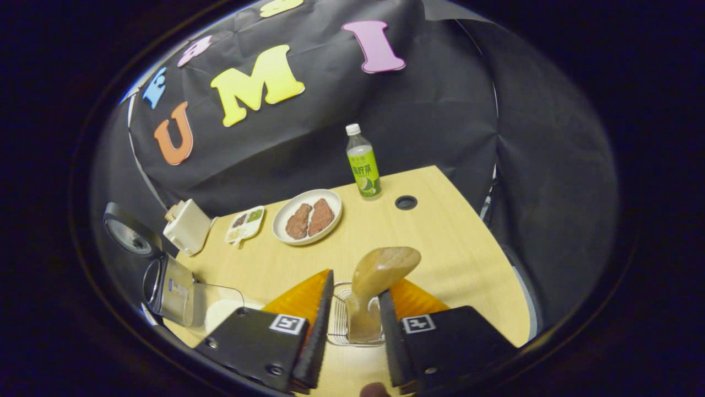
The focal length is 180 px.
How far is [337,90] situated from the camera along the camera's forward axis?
1.635ft

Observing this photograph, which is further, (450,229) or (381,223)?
(381,223)

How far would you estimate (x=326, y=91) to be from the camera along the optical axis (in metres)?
0.498

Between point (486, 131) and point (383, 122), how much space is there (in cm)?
45.7

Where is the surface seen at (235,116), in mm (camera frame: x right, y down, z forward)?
(-462, -381, 501)

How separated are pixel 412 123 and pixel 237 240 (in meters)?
0.766

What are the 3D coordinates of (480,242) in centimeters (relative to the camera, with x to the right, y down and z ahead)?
(24.3, 8.8, 26.5)

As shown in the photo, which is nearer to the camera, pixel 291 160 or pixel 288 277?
pixel 288 277

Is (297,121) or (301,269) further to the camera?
(297,121)

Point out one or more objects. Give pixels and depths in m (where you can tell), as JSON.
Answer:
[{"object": "cooker", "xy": [168, 286]}, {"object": "wooden spoon", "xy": [381, 273]}, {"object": "divided dish", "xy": [245, 225], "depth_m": 0.518}, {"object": "white container", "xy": [187, 226]}, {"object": "green bottle", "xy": [363, 165], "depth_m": 0.402}, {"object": "wire chopstick holder", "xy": [337, 317]}]

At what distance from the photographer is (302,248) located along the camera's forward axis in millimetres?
393

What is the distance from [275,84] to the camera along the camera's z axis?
1.501 feet

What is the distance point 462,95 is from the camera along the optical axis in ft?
1.517

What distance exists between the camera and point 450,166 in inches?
26.83

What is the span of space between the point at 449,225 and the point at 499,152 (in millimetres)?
598

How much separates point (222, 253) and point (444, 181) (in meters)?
0.737

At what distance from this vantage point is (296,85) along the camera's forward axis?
473 millimetres

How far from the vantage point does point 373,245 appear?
1.152ft
